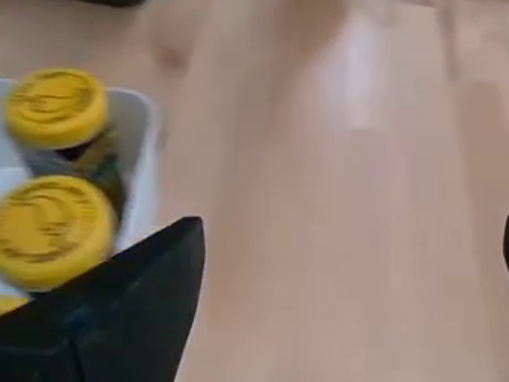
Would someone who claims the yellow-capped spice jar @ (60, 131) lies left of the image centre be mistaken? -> No.
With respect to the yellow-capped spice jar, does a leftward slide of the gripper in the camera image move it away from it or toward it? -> Toward it.
